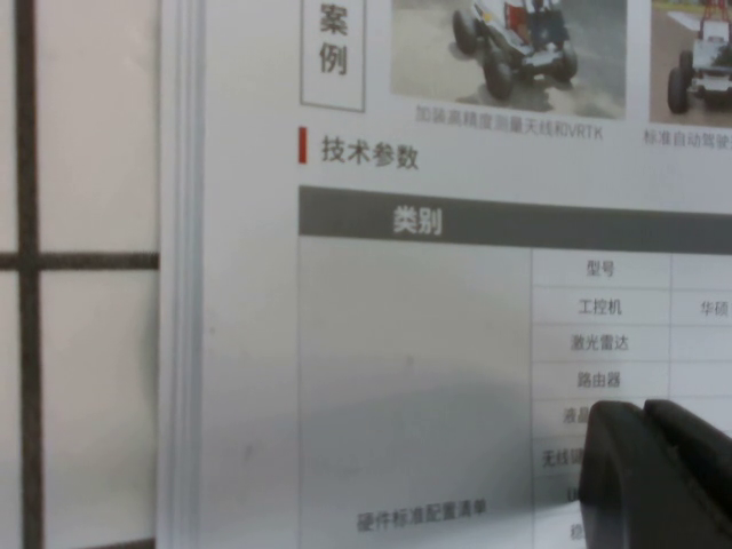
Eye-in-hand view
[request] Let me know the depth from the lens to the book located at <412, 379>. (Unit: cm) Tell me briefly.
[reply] Somewhere near 12.7 cm.
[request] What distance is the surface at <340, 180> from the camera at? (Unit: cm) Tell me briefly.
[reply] 12.3 cm.
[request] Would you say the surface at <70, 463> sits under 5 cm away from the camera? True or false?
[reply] False.
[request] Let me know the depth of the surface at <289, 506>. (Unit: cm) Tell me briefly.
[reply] I'd say 11.8 cm.
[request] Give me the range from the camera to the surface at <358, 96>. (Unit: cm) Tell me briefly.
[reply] 12.5 cm from the camera.
